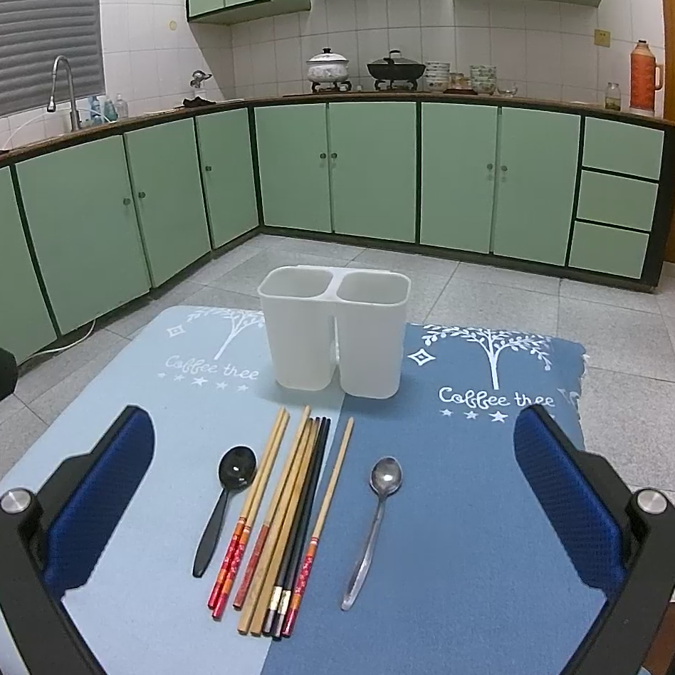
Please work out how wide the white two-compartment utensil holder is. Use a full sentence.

The width of the white two-compartment utensil holder is 0.145 m.

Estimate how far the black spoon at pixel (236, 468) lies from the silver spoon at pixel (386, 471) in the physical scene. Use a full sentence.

The segment joining the silver spoon at pixel (386, 471) and the black spoon at pixel (236, 468) has a length of 0.138 m.

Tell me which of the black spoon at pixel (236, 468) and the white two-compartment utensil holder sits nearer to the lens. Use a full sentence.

Of the black spoon at pixel (236, 468) and the white two-compartment utensil holder, the camera is closer to the black spoon.

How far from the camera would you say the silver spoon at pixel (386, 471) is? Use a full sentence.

Along the camera's viewing axis, the silver spoon at pixel (386, 471) is 0.370 m out.

